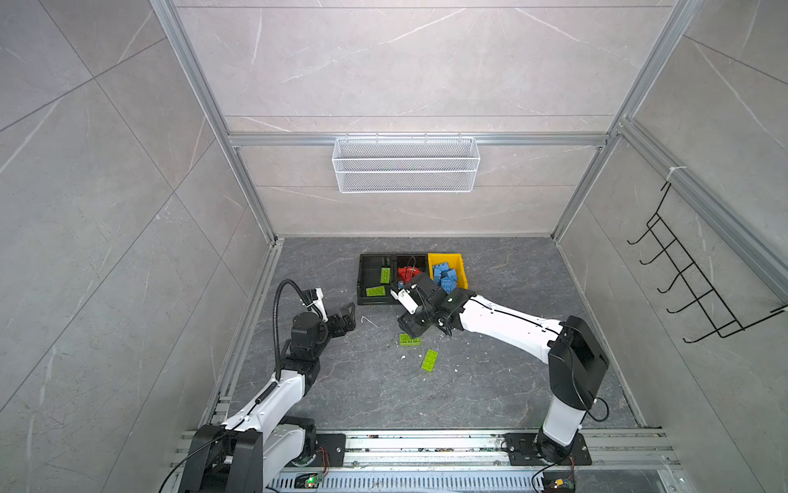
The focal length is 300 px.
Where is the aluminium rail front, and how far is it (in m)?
(426, 461), 0.741 m
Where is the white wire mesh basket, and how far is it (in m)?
(368, 170), 1.025 m
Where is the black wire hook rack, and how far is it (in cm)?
(656, 224), 78.6 cm
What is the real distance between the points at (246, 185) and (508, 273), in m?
0.99
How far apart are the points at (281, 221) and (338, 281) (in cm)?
36.4
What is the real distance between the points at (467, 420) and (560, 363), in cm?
44.3
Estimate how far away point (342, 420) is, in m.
0.80
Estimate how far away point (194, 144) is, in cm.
82.1
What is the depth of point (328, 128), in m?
0.92
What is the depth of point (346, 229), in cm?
124.8
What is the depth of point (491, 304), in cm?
58.3
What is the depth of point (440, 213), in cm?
118.6
